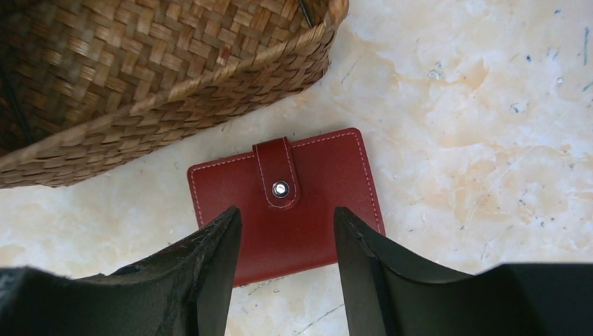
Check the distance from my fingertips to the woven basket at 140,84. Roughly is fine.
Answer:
12 centimeters
